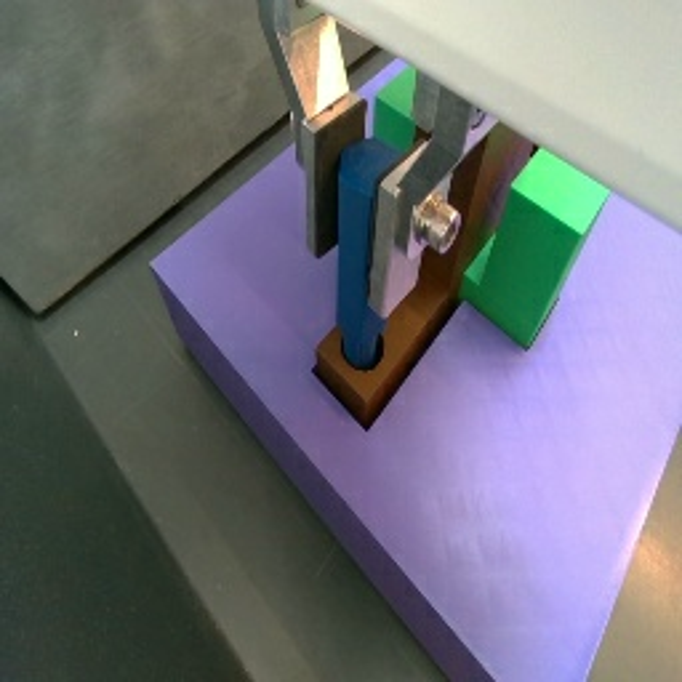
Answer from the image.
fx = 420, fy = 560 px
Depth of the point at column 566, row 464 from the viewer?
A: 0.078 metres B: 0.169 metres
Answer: B
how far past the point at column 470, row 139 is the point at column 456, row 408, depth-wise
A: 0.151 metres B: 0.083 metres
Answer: B
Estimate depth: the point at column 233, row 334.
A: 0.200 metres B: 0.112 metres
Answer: A
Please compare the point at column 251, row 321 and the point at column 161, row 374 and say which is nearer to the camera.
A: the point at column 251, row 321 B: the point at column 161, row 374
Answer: A
